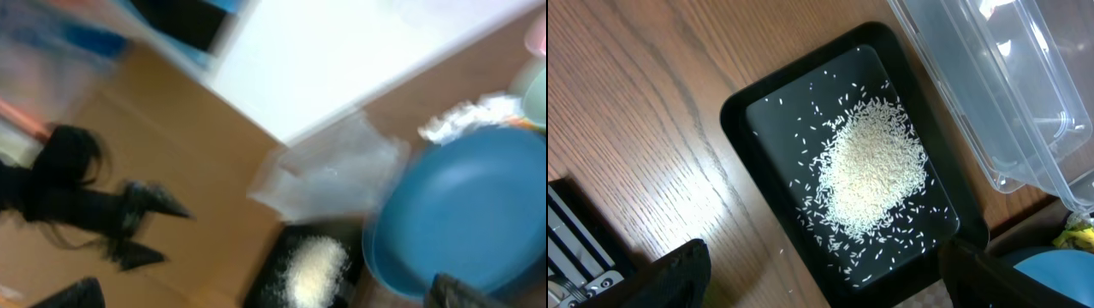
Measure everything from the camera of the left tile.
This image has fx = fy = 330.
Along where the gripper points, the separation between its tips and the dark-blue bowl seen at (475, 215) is 22.6 cm.
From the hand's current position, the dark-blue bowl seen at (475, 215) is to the right.
